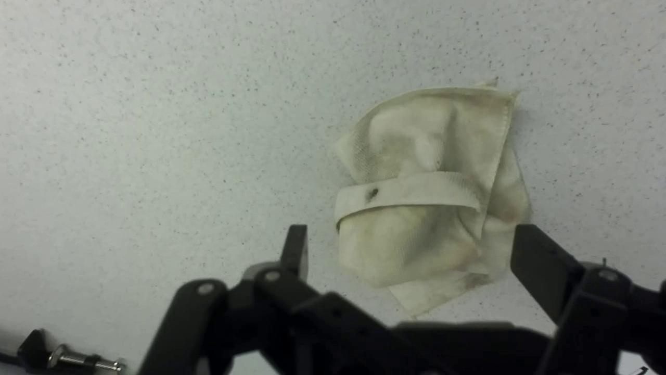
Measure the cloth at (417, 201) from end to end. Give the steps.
Actual span ≈ 16.1 cm
Opposite edges: (335, 211), (524, 190)
Span in pixels = √((524 − 335)² + (211 − 190)²) = 190 px
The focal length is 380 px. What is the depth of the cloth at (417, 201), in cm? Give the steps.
Distance from the camera = focal length × actual span ÷ span in pixels = 380 × 16.1 ÷ 190 = 32.2 cm
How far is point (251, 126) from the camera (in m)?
0.331
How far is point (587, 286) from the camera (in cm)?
10.8
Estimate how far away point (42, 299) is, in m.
0.456
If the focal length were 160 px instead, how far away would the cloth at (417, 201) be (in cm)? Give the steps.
Distance from the camera = focal length × actual span ÷ span in pixels = 160 × 16.1 ÷ 190 = 13.6 cm
